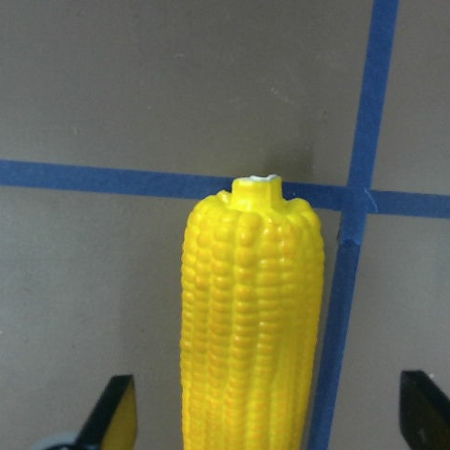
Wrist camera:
**TCP to the corn at <252, 269>, side/vertical/depth components in cm?**
Left: 0.6 cm / up: 4.7 cm / back: 2.1 cm.

